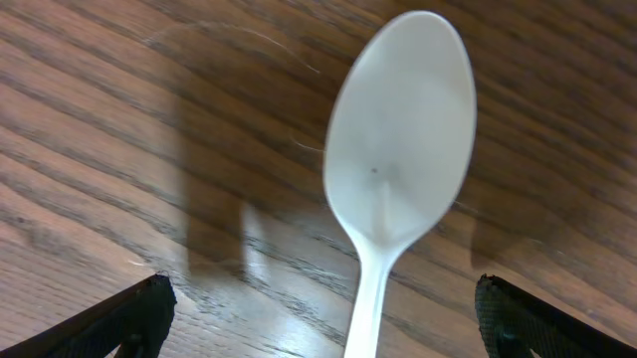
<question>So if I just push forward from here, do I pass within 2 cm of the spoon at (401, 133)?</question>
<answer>Nope</answer>
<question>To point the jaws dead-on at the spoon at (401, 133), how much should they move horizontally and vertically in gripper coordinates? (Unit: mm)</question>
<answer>24 mm to the right and 44 mm up</answer>
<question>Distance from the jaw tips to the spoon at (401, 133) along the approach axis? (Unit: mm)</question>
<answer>About 17 mm</answer>
